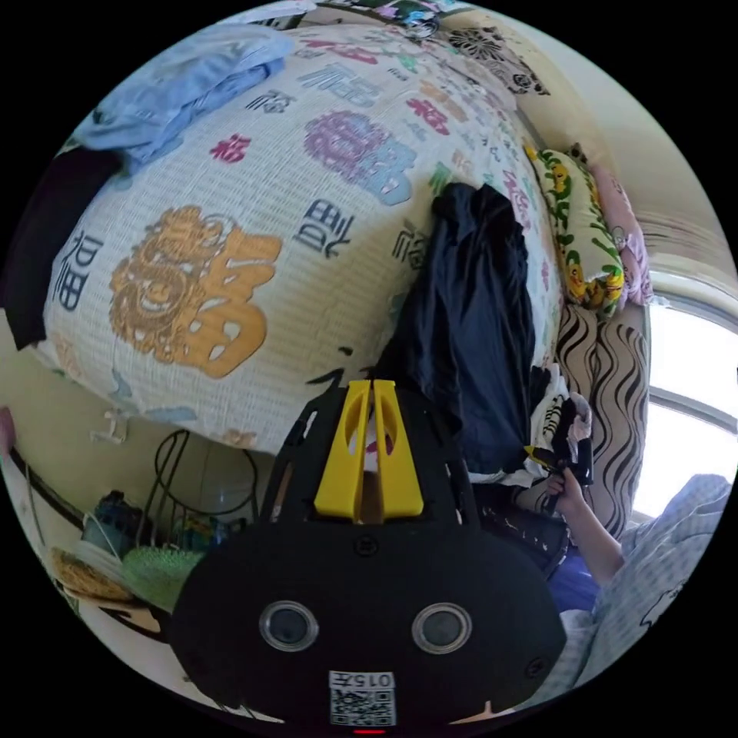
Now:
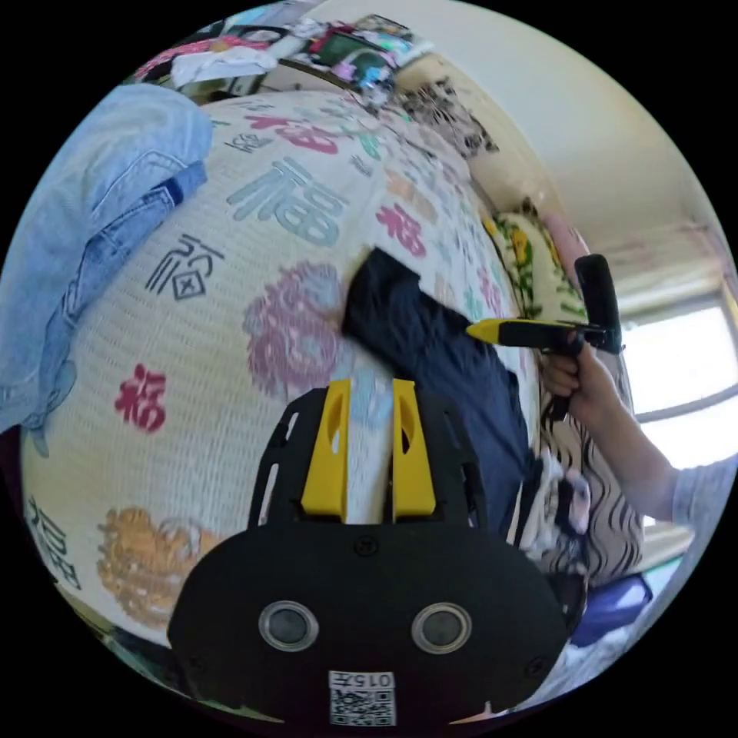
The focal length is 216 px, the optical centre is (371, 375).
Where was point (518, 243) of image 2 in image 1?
[559, 175]
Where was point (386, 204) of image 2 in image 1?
[416, 98]
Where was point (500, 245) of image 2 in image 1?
[539, 171]
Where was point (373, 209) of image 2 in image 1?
[404, 98]
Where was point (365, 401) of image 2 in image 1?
[380, 183]
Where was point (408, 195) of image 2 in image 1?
[440, 99]
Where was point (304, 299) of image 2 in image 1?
[346, 125]
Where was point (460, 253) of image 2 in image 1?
[487, 149]
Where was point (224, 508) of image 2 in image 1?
[262, 208]
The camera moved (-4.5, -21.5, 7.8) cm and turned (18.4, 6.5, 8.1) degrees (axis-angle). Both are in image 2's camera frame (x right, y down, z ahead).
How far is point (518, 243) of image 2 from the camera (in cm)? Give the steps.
Same point in image 1: (559, 175)
Lens distortion: too large to triangulate
Depth ≈ 88.7 cm
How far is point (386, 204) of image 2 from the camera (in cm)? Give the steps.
Same point in image 1: (416, 98)
Lens distortion: too large to triangulate
Depth ≈ 35.0 cm
